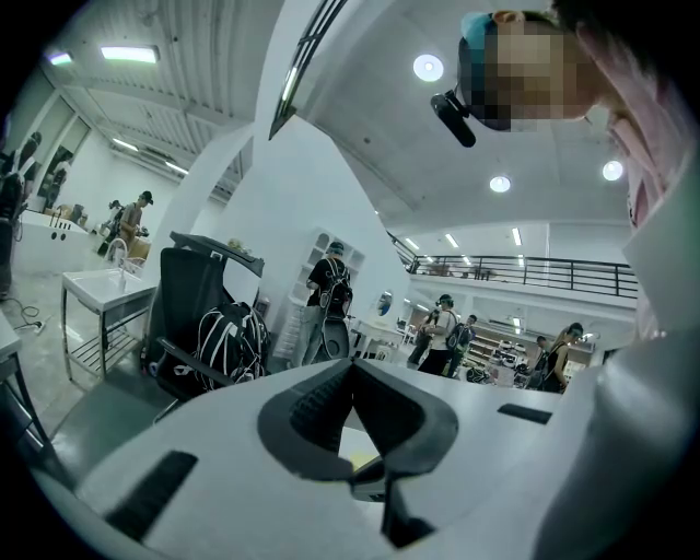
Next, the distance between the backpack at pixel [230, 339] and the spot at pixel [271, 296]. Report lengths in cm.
Approx. 190.3 cm
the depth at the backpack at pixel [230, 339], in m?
Approx. 0.519 m
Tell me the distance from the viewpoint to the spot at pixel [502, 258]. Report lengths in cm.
Approx. 416.8 cm
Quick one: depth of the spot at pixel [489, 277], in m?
Approx. 4.377 m
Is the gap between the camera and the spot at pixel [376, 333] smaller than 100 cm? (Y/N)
N
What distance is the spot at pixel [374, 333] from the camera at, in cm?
Approx. 290.5 cm
